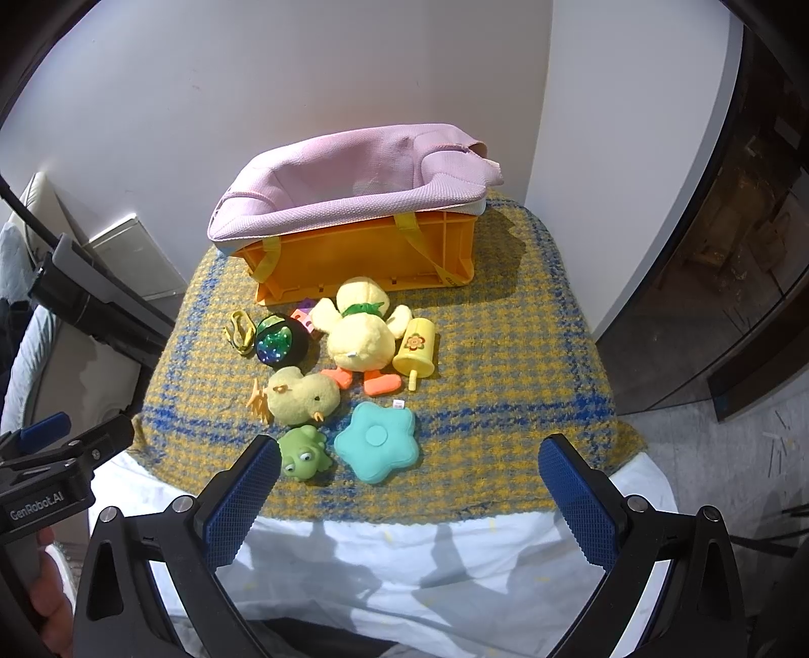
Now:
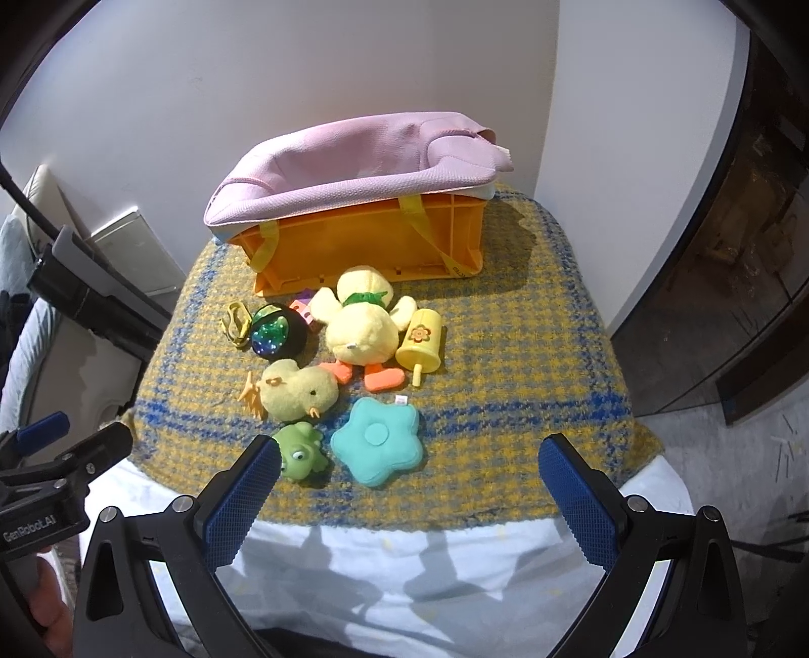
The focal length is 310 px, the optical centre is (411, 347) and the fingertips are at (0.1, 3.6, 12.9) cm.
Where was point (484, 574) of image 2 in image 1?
[478, 563]
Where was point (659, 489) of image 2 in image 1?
[642, 485]
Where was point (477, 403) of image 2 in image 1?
[468, 406]
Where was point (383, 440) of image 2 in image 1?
[382, 441]
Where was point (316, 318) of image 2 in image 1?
[317, 327]
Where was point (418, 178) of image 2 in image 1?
[413, 197]
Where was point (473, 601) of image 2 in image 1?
[467, 588]
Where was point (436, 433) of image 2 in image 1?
[430, 433]
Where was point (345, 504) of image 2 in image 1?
[348, 500]
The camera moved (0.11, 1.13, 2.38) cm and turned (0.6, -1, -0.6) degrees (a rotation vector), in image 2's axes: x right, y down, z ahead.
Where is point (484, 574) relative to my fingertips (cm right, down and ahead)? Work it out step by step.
In image 1: (478, 563)
Lens distortion: too large to triangulate
Depth ≈ 21.4 cm
Right of the camera ≈ 6.5 cm
Down from the camera ≈ 20.0 cm
From the fingertips = (right, down, depth) - fingertips = (6.5, 20.0, 21.4) - (0.1, 3.6, 12.9) = (6.4, 16.4, 8.5) cm
Between the fingers? no
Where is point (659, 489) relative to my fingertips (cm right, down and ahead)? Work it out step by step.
In image 1: (642, 485)
Lens distortion: too large to triangulate
Depth ≈ 20.2 cm
Right of the camera ≈ 23.9 cm
Down from the camera ≈ 13.6 cm
From the fingertips = (right, down, depth) - fingertips = (23.9, 13.6, 20.2) - (0.1, 3.6, 12.9) = (23.8, 10.0, 7.3) cm
Between the fingers? no
